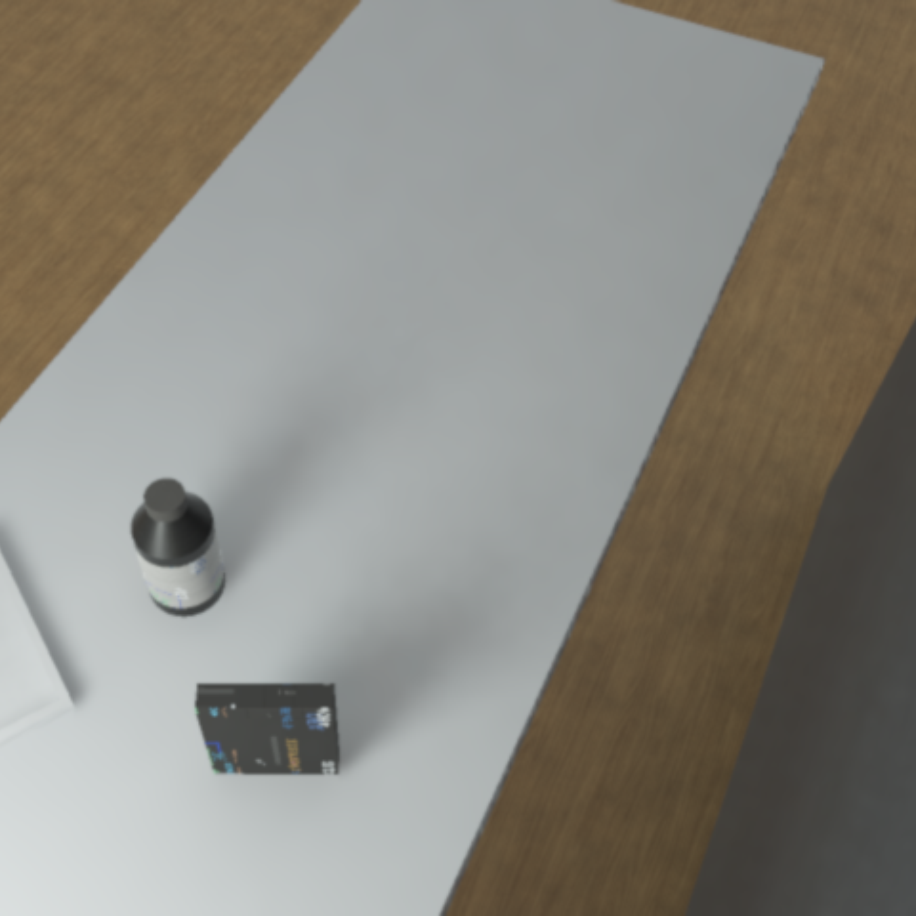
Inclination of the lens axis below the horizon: 54°
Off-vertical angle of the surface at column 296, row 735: 0°
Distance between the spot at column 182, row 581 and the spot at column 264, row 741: 14.7 centimetres
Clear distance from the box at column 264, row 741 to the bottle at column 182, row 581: 11.4 centimetres
